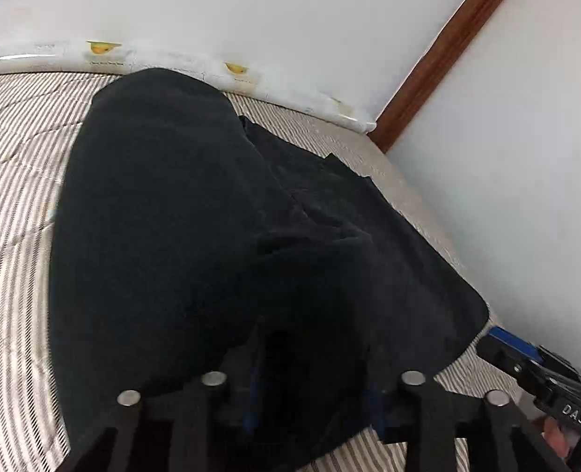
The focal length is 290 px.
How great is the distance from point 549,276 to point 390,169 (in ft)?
1.381

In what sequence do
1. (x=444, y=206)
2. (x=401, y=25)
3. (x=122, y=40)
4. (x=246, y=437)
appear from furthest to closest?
1. (x=444, y=206)
2. (x=401, y=25)
3. (x=122, y=40)
4. (x=246, y=437)

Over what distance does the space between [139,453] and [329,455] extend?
147mm

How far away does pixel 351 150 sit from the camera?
0.525 metres

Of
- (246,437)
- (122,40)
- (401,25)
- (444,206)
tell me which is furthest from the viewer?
(444,206)

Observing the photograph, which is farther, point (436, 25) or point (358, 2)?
point (436, 25)

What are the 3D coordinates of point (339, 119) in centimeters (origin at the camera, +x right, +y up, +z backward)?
(9.9, 24.5, -56.8)

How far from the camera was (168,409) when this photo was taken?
62mm

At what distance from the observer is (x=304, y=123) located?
1.647ft

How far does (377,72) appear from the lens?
1.908ft

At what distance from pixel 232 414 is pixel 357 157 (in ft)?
1.675

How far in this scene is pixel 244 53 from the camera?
44.2cm

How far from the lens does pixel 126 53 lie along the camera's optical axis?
12.68 inches

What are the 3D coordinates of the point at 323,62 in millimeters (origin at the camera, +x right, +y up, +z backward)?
(60, 358, -517)

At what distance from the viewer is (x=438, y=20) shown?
1.603ft

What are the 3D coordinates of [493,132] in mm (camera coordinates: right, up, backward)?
(446, 238, -500)

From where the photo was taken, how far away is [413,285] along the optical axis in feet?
1.027

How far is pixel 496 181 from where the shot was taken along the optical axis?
0.516 meters

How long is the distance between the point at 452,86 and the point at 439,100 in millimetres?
54

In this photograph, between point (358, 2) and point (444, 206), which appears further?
point (444, 206)

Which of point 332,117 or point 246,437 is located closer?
point 246,437

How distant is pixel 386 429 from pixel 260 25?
55.3 cm

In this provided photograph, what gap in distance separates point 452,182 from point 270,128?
45.5cm
